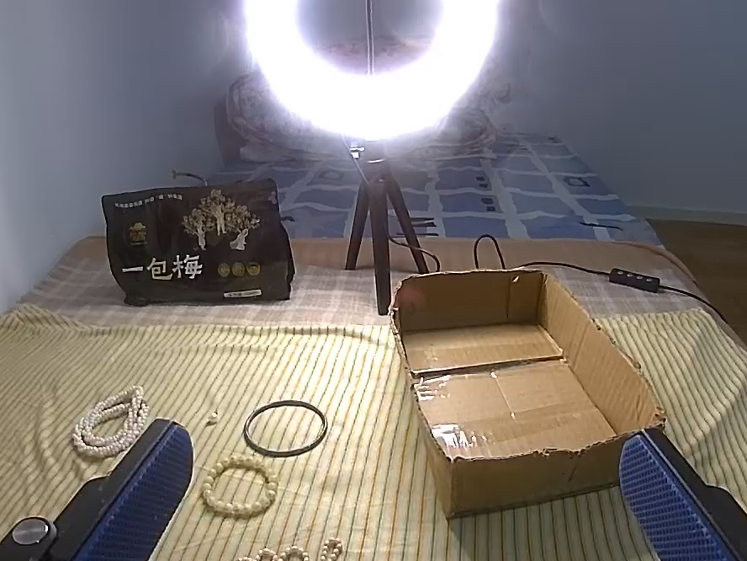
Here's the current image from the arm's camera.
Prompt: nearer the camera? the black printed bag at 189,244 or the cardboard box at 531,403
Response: the cardboard box

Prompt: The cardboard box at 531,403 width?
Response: 18.1 centimeters

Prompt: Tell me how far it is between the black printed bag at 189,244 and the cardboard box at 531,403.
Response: 43.4 centimeters

